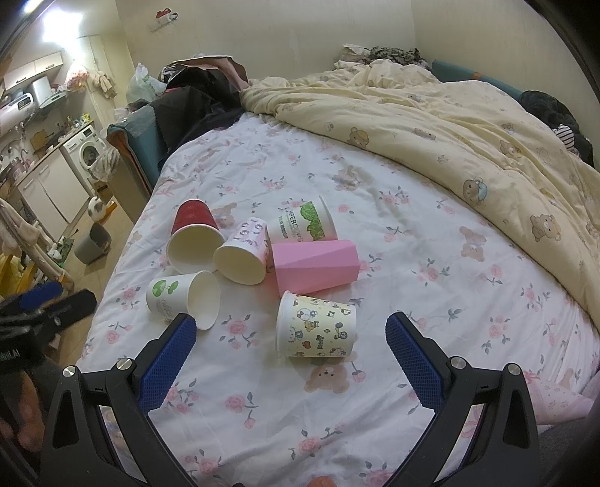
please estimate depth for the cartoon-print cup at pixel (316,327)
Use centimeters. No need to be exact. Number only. 20
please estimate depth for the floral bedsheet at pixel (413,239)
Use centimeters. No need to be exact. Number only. 31
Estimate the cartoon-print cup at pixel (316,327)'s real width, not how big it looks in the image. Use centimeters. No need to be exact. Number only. 7
